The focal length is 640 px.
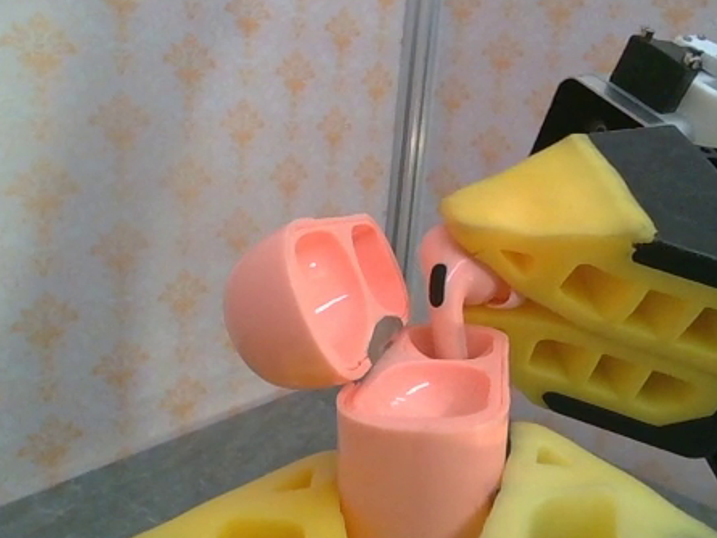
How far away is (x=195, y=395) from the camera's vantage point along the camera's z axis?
29.90 inches

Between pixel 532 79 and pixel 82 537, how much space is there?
2.256 feet

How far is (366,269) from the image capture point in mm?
108

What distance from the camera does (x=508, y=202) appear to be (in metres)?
0.119

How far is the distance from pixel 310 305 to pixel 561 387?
0.080 meters

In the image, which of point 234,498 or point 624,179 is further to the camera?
point 624,179

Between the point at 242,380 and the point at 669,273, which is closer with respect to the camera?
the point at 669,273

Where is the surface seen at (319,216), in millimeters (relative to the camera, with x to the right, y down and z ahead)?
(-49, -70, 839)

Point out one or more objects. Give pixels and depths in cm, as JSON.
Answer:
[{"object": "coral-pink charging case", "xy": [416, 469], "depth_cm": 6.9}]

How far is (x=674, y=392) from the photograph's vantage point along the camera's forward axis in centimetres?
12.9

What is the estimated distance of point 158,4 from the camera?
611mm

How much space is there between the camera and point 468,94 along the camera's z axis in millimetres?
847

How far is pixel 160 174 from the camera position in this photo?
2.163ft

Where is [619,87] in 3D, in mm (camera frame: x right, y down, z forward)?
(84, -58, 195)

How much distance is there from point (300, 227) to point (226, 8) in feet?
2.152

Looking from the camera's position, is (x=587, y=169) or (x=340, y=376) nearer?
(x=340, y=376)

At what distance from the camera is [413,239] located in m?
0.935

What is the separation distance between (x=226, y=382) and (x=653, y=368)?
0.709 meters
